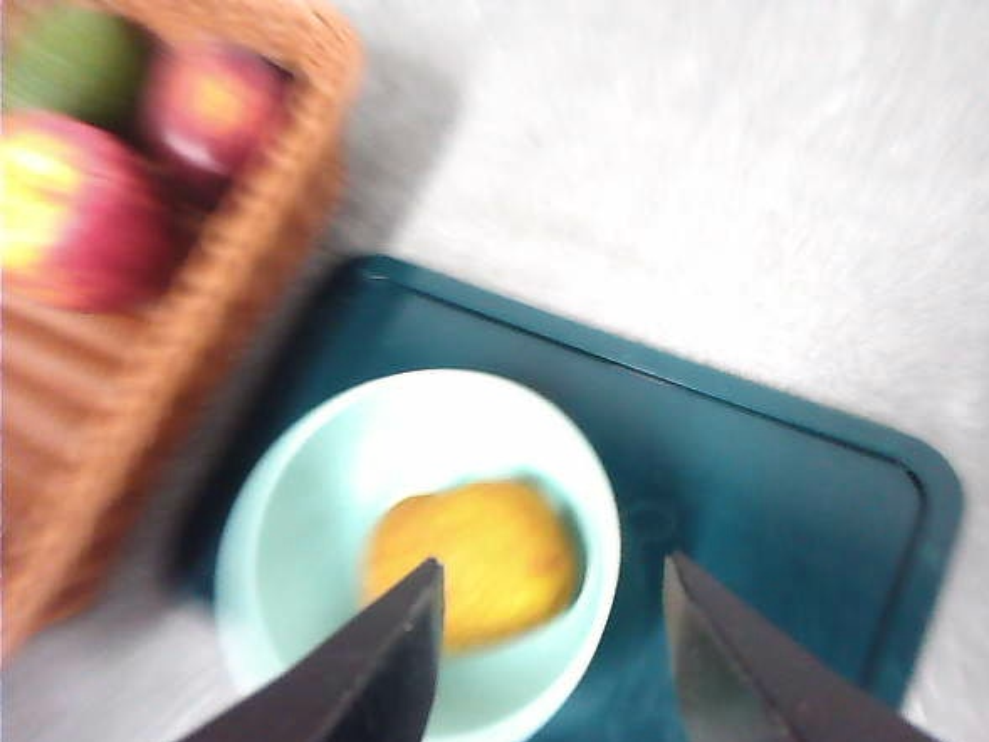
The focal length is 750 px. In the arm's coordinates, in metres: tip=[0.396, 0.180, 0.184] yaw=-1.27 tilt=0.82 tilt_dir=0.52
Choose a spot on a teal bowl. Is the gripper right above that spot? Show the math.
Teal bowl: at (405, 435)
Where the gripper would land: (646, 667)
Gap right in the picture ≈ -0.078 m
Gap up in the picture ≈ 0.075 m
Picture right, in the arm's axes = (cos(yaw), sin(yaw)) = (cos(-1.27), sin(-1.27)) = (0.296, -0.955)
Picture up, in the arm's axes = (-sin(yaw), cos(yaw)) = (0.955, 0.296)
Move = gap right · picture right + gap up · picture up = -0.078 · (0.296, -0.955) + 0.075 · (0.955, 0.296) = (0.049, 0.097) m
New position = tip + move = (0.396, 0.180) + (0.049, 0.097) = (0.445, 0.277) m
Distance to move = √(0.049² + 0.097²) = 0.109 m
Lined up (within 0.02 m)? 0.109 ≥ 0.02, so no
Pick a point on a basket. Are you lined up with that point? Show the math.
Basket: at (73, 499)
Where the gripper would land: (646, 667)
Gap right in the picture ≈ -0.180 m
Gap up in the picture ≈ 0.047 m
Picture right, in the arm's axes = (cos(yaw), sin(yaw)) = (cos(-1.27), sin(-1.27)) = (0.296, -0.955)
Picture up, in the arm's axes = (-sin(yaw), cos(yaw)) = (0.955, 0.296)
Move = gap right · picture right + gap up · picture up = -0.180 · (0.296, -0.955) + 0.047 · (0.955, 0.296) = (-0.008, 0.186) m
New position = tip + move = (0.396, 0.180) + (-0.008, 0.186) = (0.388, 0.366) m
Distance to move = √((-0.008)² + 0.186²) = 0.186 m
Lined up (within 0.02 m)? 0.186 ≥ 0.02, so no
